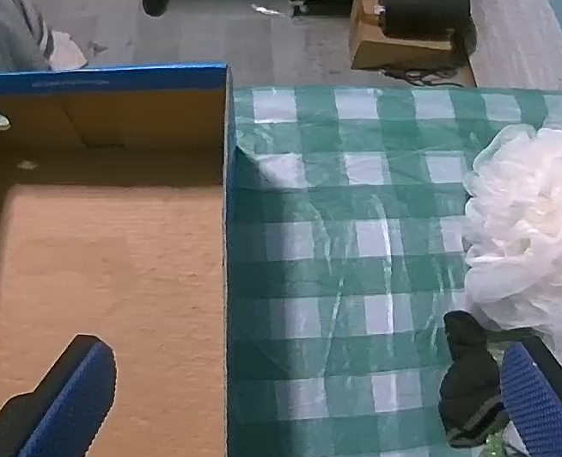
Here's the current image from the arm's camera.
> So how far away from us is the blue cardboard box at 103,268 in this picture in cm? Format: JSON
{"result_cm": 39.2}
> Is the gap between the camera and the spot at pixel 387,320 smaller than 21 cm? Format: JSON
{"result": false}
> Is the spot at pixel 23,145 out past 30 cm from the camera? Format: JSON
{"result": true}
> Depth reading at the spot at pixel 542,404 in cm? Format: JSON
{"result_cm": 8.9}
> What distance separates the spot at pixel 271,138 from the camera in cm? Format: JSON
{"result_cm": 43.4}
> Relative to the spot at pixel 444,315, how far back does the spot at pixel 259,21 sit in cm? Format: JSON
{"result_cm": 97.4}
